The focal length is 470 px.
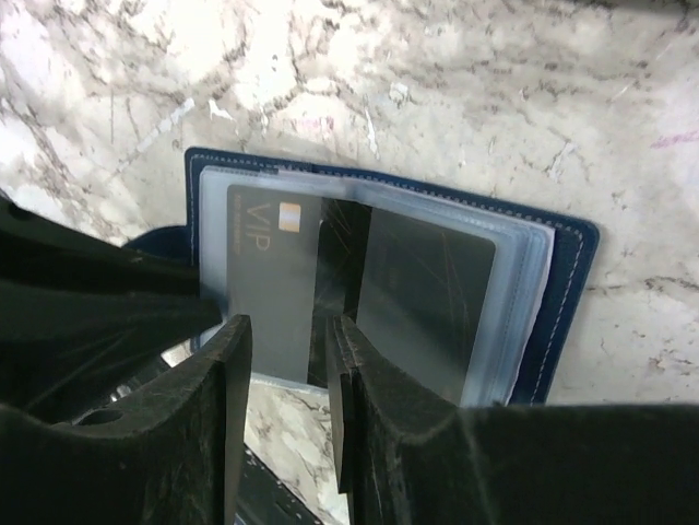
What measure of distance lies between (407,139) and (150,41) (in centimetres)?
16.0

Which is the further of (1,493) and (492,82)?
(492,82)

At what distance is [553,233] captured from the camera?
14.2 centimetres

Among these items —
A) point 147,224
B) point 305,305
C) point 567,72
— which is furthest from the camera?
point 147,224

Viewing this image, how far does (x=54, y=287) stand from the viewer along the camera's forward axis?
0.17 m

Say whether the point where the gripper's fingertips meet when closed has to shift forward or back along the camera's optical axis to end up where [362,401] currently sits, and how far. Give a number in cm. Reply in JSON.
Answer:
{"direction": "back", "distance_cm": 6.4}

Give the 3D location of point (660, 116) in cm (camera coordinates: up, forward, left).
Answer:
(3.8, 12.8, -8.0)

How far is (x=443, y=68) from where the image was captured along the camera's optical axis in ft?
0.52

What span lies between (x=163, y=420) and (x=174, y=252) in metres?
0.16

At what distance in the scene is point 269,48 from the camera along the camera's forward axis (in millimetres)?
196

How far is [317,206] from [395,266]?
37mm

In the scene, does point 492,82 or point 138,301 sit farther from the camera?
point 138,301

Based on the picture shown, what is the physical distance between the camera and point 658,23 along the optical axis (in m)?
0.12

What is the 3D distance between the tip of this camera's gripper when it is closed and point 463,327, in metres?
0.06

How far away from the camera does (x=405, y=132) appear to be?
0.559ft

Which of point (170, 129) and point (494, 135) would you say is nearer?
point (494, 135)

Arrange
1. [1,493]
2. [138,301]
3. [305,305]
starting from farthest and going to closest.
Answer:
[305,305] → [138,301] → [1,493]

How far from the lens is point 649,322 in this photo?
0.14 meters

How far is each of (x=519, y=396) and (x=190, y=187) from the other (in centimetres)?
14.8

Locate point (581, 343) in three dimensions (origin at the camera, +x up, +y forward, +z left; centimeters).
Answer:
(-2.5, 15.3, -7.2)

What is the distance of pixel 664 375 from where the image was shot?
5.59 inches

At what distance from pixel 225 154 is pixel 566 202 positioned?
126 millimetres

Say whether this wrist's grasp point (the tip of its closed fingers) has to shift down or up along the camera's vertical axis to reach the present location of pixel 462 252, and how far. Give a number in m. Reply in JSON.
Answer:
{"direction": "up", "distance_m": 0.023}

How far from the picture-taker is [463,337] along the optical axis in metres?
0.16

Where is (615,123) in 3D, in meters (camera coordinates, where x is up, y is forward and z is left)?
(0.038, 0.134, -0.072)

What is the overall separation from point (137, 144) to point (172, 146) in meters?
0.04

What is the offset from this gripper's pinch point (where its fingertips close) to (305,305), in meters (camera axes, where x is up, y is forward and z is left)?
(0.002, 0.046, 0.000)
